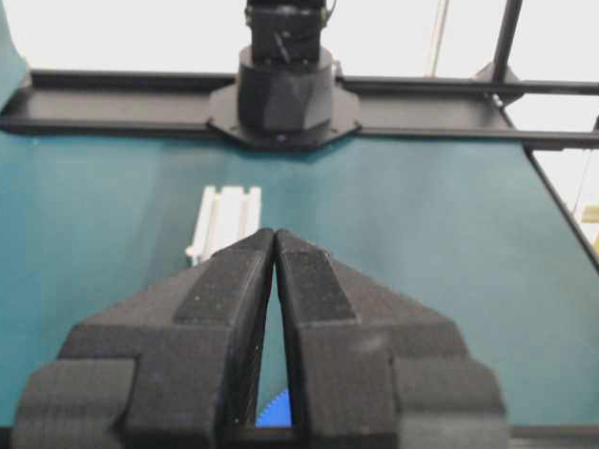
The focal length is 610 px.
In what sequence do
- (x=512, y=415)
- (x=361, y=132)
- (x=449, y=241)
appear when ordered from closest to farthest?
(x=512, y=415), (x=449, y=241), (x=361, y=132)

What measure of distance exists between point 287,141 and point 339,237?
8.92 inches

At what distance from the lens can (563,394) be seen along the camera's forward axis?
18.16 inches

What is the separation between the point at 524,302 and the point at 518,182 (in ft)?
0.844

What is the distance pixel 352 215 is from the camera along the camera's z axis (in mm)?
683

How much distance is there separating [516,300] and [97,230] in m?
0.428

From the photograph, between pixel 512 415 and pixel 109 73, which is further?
pixel 109 73

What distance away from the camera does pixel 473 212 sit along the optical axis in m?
0.700

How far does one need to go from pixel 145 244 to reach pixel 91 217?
0.089 m

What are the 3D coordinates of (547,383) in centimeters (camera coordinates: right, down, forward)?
(19.1, 12.3, 47.0)

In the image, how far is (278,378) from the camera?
1.521ft

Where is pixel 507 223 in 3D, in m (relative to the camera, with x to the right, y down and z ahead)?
(0.232, -0.001, 0.679)

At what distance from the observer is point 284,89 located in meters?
0.793

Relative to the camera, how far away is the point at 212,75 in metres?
1.029

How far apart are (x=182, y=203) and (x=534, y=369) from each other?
0.412 meters

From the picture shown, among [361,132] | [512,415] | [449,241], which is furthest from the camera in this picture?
[361,132]

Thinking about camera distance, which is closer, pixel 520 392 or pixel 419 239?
pixel 520 392

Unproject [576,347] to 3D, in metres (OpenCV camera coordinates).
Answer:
(0.229, 0.102, 0.504)

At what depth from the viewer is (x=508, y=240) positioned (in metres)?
0.646

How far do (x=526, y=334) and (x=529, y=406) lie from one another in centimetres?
8.2

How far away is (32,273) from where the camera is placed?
57.4cm

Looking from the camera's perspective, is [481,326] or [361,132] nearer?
[481,326]

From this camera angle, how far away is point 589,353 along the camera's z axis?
499 mm
